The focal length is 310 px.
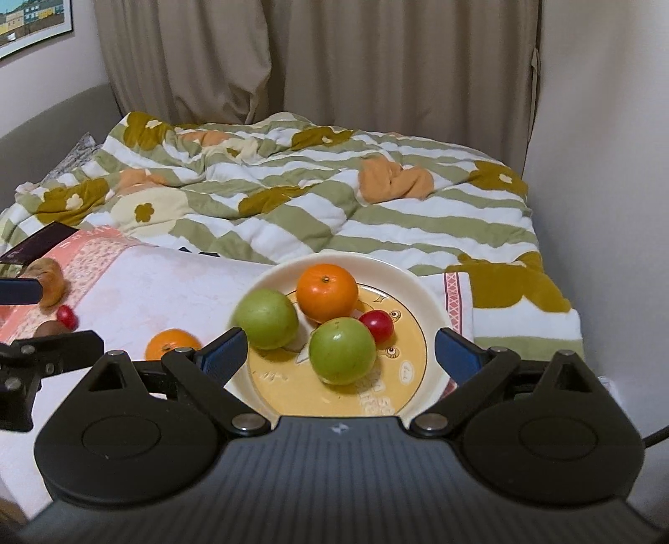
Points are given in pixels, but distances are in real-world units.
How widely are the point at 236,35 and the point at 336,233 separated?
1007mm

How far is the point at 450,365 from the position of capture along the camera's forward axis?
0.116 metres

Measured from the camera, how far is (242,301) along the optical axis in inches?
10.56

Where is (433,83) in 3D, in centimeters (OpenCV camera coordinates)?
(39.3, -72.1, 111.2)

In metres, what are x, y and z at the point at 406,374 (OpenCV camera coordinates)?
(0.058, 0.100, 0.252)

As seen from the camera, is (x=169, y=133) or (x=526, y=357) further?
(x=169, y=133)

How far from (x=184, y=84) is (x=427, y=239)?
132.4 cm

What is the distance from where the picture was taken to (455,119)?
120.1cm

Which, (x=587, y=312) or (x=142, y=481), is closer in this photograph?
(x=142, y=481)

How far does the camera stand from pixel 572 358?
7.1 cm

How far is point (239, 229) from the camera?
0.647 meters

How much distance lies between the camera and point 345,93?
125.2 cm

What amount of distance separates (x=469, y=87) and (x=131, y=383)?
55.75 inches

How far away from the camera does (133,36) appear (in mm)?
1037

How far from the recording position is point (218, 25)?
98.5 cm

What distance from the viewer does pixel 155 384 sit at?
7.8 centimetres

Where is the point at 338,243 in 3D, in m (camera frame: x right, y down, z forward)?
(-0.002, -0.031, 0.694)

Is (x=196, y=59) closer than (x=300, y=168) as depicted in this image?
No

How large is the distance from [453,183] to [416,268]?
0.437 m

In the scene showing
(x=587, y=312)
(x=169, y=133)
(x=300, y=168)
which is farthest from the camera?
(x=169, y=133)

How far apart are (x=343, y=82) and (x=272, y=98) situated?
13.10 inches

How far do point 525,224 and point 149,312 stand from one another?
0.806 m

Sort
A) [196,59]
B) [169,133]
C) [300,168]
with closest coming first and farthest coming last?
[300,168] < [169,133] < [196,59]
